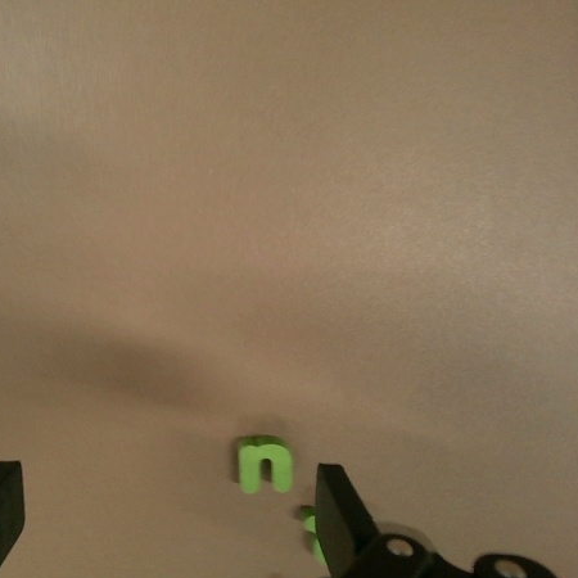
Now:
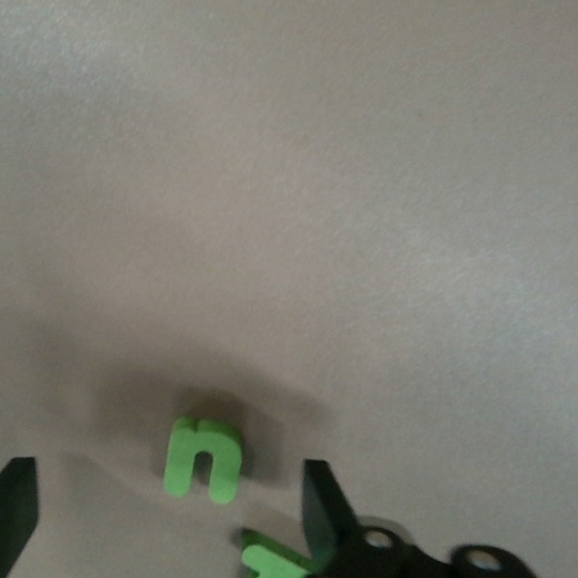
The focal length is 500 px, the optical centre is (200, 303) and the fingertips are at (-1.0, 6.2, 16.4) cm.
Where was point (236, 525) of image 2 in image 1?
[296, 505]
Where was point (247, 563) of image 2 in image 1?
[308, 529]
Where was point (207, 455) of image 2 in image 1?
[267, 460]
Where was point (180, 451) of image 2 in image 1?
[248, 461]
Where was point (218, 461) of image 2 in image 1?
[276, 464]
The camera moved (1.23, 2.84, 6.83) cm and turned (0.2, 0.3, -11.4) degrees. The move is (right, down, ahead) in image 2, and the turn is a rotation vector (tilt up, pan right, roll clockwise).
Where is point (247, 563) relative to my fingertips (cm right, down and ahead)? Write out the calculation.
In image 1: (308, 529)
Lens distortion: small
With the camera's turn undone = (308, 529) rotated by (-0.2, -0.3, 11.4) degrees = (258, 548)
Disparity in y = 548 - 563 = -15 px
Pixels from centre = 548 - 303 = 245 px
Depth = (focal length * move down - pixels from centre * move ahead) / disparity = (500 * 2.84 - 245 * 6.83) / (-15) = (1420 - 1673.35) / (-15) = -253.35 / (-15) = 16.9 cm
Right of the camera = (x - centre x) * depth / focal length = (247 - 200) * 16.9 / 500 = 1.6 cm
Down from the camera = (y - centre y) * depth / focal length = (563 - 303) * 16.9 / 500 = 8.8 cm
Offset = (right, down, depth) - fingertips = (1.6, 8.8, 16.9) - (-1.0, 6.2, 16.4) = (2.6, 2.6, 0.5) cm
Would the fingertips close on that exact spot? no
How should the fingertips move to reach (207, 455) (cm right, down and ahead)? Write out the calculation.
In image 1: (267, 460)
Lens distortion: small
With the camera's turn undone = (267, 460) rotated by (-0.2, -0.3, 11.4) degrees = (232, 472)
Disparity in x = 232 - 207 = 25 px
Pixels from centre = 232 - 200 = 32 px
Depth = (focal length * move right - pixels from centre * move ahead) / disparity = (500 * 1.23 - 32 * 6.83) / 25 = (615 - 218.56) / 25 = 396.44 / 25 = 15.9 cm
Right of the camera = (x - centre x) * depth / focal length = (207 - 200) * 15.9 / 500 = 0.2 cm
Down from the camera = (y - centre y) * depth / focal length = (455 - 303) * 15.9 / 500 = 4.8 cm
Offset = (right, down, depth) - fingertips = (0.2, 4.8, 15.9) - (-1.0, 6.2, 16.4) = (1.2, -1.4, -0.5) cm
Would the fingertips close on that exact spot? maybe
